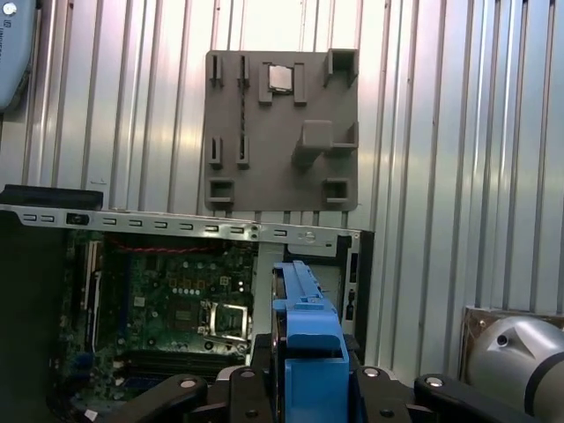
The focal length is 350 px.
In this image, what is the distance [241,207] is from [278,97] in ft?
0.516

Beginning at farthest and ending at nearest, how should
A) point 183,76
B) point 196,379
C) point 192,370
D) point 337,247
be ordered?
point 183,76 > point 192,370 > point 337,247 > point 196,379

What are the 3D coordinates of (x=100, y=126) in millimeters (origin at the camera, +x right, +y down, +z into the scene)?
(-246, -124, 474)

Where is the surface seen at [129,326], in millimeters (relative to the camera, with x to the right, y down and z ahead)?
(-196, 143, 452)

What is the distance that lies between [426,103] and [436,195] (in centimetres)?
13.0

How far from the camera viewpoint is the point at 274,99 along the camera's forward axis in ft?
1.552

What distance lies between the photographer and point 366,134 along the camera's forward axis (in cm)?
48.6

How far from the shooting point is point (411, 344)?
1.588 feet

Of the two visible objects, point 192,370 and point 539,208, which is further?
point 539,208

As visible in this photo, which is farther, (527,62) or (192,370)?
(527,62)

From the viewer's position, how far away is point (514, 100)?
494mm

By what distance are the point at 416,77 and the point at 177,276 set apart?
1.403 ft

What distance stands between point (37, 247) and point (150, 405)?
36.9 cm

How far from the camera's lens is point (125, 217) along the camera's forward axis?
301mm

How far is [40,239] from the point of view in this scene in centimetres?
39.0

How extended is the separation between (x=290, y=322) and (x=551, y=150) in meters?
0.549

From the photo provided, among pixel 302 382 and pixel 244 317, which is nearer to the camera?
pixel 302 382

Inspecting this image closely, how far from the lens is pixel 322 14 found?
0.486 m

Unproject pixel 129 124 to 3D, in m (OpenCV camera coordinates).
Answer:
(-0.207, -0.126, 0.476)

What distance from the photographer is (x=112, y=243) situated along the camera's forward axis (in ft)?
1.320

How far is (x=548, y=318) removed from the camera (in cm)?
47.7

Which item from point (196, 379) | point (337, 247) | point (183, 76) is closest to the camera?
point (196, 379)

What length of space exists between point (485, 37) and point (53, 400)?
29.61 inches
